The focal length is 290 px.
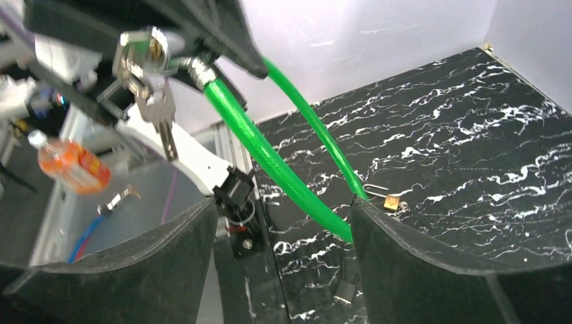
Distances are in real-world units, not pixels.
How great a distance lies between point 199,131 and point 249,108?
16.2 centimetres

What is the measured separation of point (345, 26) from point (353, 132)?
0.260 meters

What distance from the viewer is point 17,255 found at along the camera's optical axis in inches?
67.59

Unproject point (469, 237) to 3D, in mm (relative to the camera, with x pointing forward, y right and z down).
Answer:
(530, 334, 132)

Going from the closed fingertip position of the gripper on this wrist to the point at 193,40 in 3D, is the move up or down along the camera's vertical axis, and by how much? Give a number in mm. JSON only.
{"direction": "up", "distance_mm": 86}

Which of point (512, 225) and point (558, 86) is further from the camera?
point (558, 86)

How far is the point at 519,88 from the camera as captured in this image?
705 mm

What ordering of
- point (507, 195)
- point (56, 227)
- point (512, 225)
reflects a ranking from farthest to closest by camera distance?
point (56, 227) → point (507, 195) → point (512, 225)

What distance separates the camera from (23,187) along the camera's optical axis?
2.073m

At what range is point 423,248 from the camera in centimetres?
8.2

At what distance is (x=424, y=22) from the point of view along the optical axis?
29.59 inches

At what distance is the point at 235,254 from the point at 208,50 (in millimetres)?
509

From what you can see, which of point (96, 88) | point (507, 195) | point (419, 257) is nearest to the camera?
point (419, 257)

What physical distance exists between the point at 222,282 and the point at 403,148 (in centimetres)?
48.9

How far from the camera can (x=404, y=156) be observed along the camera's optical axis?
659mm

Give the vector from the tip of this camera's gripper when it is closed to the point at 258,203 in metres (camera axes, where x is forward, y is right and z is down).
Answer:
(0.519, -0.061, 0.069)

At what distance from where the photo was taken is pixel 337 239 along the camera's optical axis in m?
0.581

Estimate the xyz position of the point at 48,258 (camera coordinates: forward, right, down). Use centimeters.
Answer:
(70.5, -58.0, 22.9)

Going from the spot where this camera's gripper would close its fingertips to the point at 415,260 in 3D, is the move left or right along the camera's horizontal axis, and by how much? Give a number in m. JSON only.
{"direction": "right", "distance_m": 0.034}

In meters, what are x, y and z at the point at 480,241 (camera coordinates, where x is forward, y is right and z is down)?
(0.522, 0.350, 0.137)

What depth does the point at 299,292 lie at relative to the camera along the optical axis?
538mm

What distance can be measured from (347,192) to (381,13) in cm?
44.7

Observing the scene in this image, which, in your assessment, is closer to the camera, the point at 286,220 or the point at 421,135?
the point at 286,220

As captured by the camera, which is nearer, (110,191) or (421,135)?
(421,135)

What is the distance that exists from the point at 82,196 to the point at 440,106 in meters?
0.984

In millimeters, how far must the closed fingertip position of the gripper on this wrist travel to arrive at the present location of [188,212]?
49

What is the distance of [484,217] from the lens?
21.47 inches
